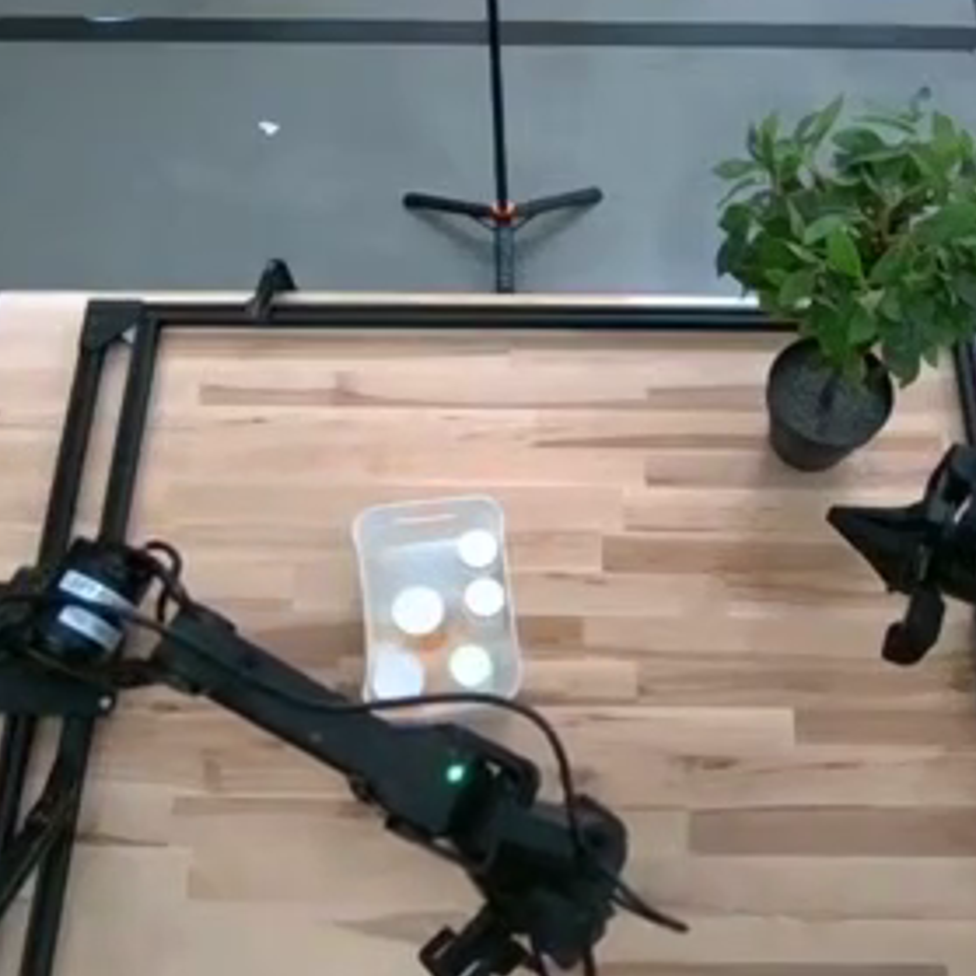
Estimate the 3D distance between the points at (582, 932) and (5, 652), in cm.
50.4
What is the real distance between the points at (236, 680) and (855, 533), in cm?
49.7
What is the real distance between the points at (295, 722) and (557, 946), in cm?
25.6
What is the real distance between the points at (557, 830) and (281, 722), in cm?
19.1
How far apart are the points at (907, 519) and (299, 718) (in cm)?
49.7
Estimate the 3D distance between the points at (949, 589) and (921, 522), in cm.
5.6
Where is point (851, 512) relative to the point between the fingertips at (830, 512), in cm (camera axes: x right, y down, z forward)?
1.5, 0.0, -0.8
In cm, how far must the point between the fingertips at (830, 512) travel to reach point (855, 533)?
2.6
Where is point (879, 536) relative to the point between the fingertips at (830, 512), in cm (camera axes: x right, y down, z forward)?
3.3, 1.9, -2.3
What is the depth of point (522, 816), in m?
0.742
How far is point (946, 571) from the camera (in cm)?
86.6
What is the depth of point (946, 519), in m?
0.881
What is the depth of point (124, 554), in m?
0.712
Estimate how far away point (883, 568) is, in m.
0.900
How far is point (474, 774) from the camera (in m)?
0.740
